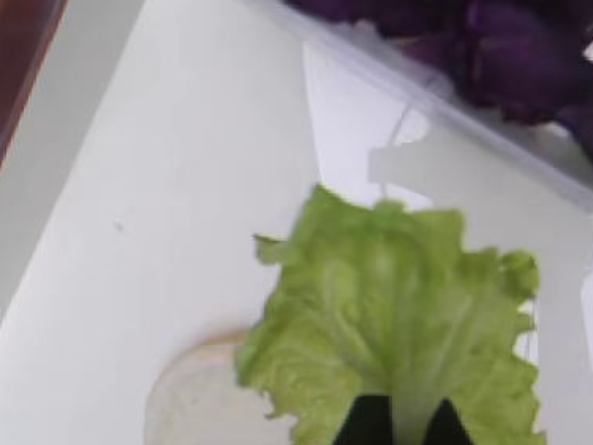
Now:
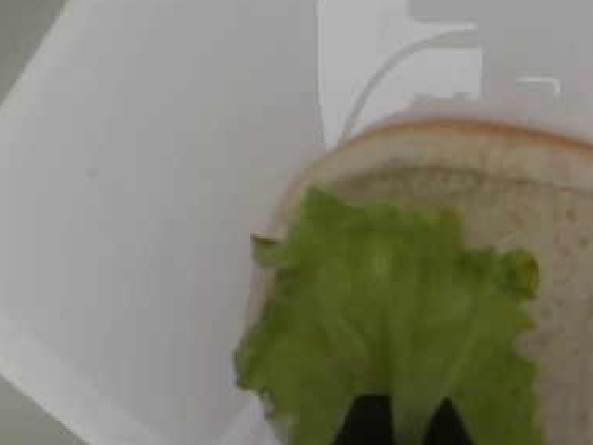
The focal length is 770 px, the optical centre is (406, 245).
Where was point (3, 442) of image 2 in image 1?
out of view
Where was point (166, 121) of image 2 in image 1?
[79, 356]
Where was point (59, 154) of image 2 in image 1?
[21, 384]
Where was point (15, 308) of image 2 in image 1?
out of view
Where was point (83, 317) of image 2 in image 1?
out of view
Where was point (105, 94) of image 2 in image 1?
[41, 346]
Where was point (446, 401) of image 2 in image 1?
on the gripper
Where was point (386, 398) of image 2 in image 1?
on the gripper
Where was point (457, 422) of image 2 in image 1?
on the gripper
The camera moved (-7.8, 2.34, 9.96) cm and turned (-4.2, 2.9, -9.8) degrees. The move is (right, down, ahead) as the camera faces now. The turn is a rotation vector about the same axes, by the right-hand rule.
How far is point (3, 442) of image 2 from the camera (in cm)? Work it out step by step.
In image 1: out of view, so can't triangulate
Depth by eye ≈ 17.5 cm
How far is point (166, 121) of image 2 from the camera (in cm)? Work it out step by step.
In image 1: (79, 356)
Lens distortion: small
Without the rotation = (79, 356) rotated by (4.2, -2.9, 9.8) degrees = (24, 240)
Parallax in x = 24 − 166 = -142 px
Pixels from centre = 24 − 406 = -382 px
Depth = (focal length × move right − pixels from centre × move ahead) ÷ parallax = (770 × (-7.8) − (-382) × 9.96) ÷ (-142) = (-6006 − (-3804.72)) ÷ (-142) = -2201.28 ÷ (-142) = 15.5 cm
